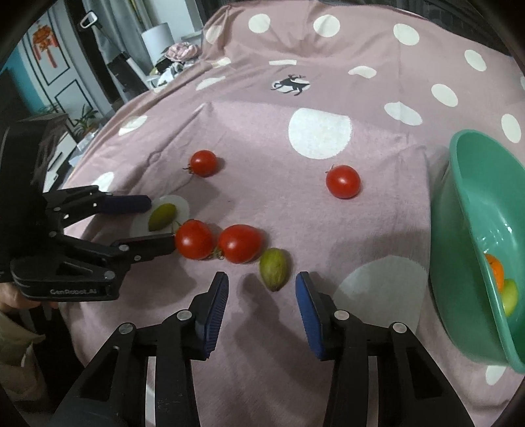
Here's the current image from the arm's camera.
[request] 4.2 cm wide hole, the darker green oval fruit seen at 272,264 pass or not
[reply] yep
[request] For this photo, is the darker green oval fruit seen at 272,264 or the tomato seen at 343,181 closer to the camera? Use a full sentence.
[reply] In the depth comparison of the darker green oval fruit seen at 272,264 and the tomato seen at 343,181, the closer one is the darker green oval fruit.
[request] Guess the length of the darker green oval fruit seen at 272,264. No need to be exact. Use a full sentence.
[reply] A ruler laid along the darker green oval fruit seen at 272,264 would read about 3 cm.
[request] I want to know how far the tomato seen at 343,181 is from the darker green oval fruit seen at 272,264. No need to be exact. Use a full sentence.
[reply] The real-world distance between the tomato seen at 343,181 and the darker green oval fruit seen at 272,264 is approximately 9 cm.
